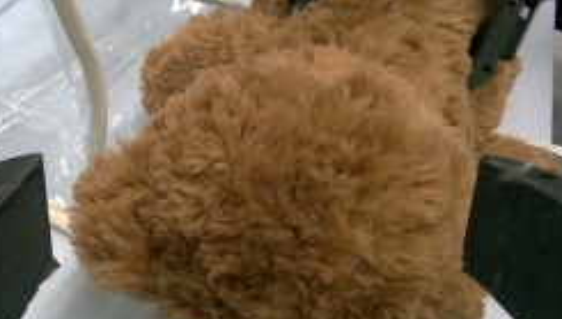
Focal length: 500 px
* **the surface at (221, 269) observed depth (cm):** 13.5
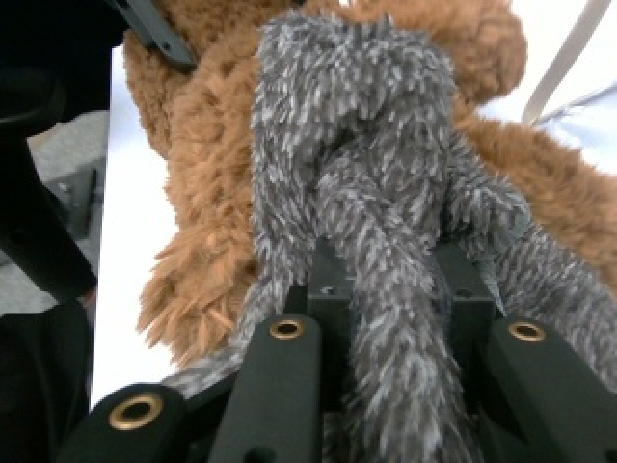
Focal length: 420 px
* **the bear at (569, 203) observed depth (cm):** 14.5
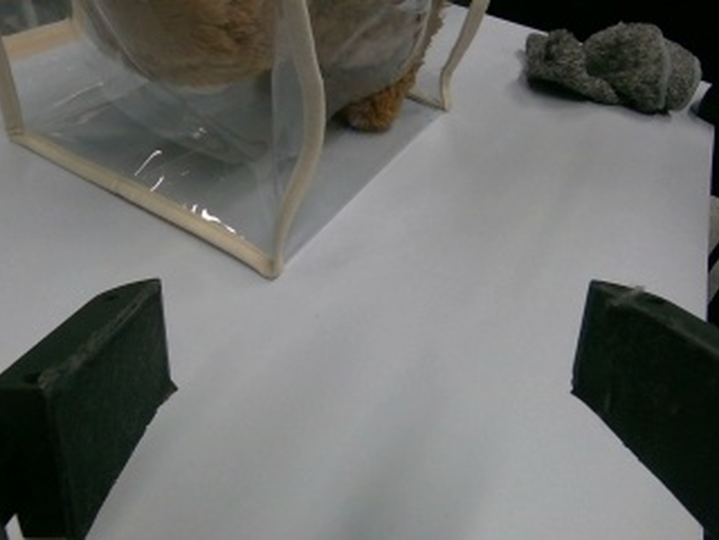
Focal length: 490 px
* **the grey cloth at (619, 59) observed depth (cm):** 46.8
